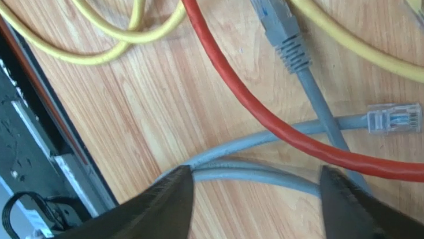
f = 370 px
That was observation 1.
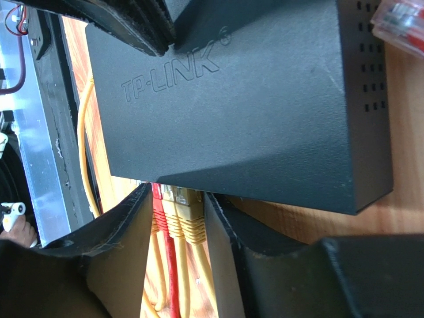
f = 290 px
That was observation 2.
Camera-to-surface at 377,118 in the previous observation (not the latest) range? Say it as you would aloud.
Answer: sixteen centimetres
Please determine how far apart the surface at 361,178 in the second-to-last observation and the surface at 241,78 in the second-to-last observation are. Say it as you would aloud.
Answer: eight centimetres
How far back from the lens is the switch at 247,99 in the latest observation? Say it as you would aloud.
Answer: nine centimetres
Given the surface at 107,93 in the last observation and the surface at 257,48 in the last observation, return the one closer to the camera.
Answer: the surface at 257,48 in the last observation
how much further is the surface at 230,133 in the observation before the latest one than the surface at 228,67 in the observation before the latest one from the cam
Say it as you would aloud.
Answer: six centimetres
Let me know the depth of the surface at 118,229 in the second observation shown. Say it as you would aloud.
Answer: eight centimetres
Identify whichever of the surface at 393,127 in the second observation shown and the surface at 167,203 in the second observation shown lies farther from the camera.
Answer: the surface at 167,203 in the second observation shown
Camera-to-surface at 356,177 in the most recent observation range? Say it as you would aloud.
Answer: seven centimetres
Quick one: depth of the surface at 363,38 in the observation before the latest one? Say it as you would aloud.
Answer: fifteen centimetres
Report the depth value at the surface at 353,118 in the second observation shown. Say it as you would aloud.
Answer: seven centimetres
